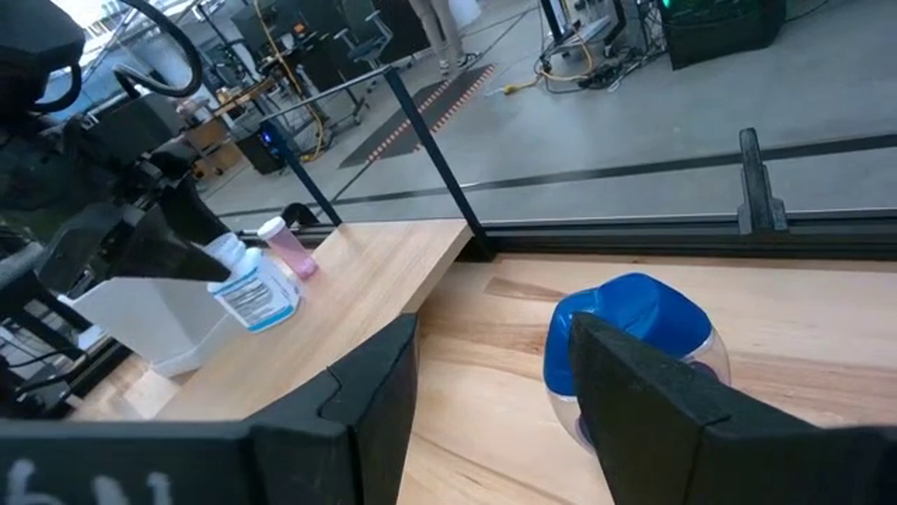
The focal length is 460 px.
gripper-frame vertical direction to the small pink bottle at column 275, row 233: Down.
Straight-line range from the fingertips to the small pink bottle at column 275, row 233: 14 inches.
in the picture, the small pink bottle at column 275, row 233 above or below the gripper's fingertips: Above.
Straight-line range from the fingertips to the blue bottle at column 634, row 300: 3 inches.
